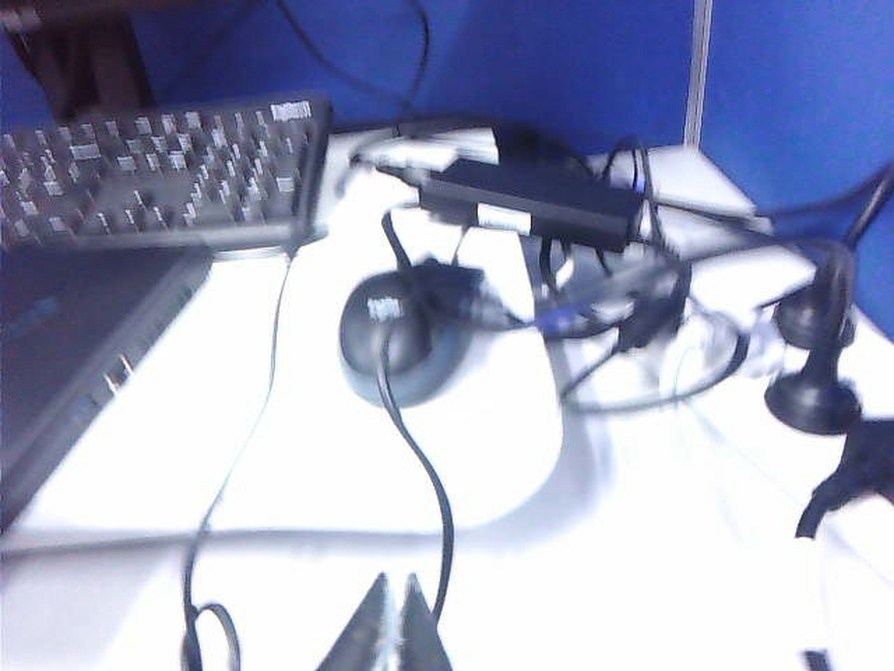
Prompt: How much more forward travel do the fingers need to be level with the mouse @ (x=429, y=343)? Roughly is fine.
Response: 15 centimeters

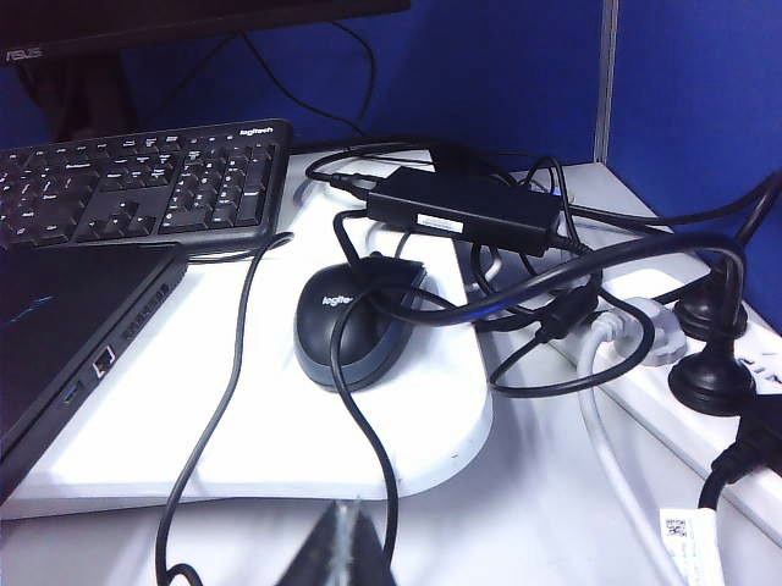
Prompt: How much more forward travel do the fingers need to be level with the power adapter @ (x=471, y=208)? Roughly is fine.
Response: 29 centimeters

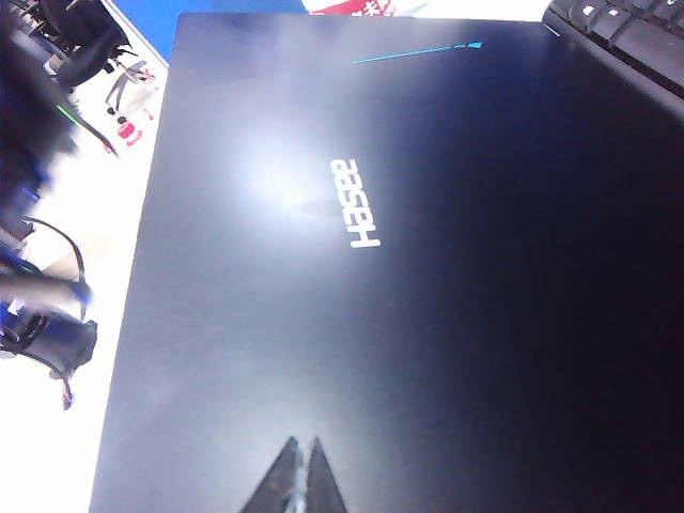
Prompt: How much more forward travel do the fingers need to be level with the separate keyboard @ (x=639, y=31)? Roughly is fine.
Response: 25 centimeters

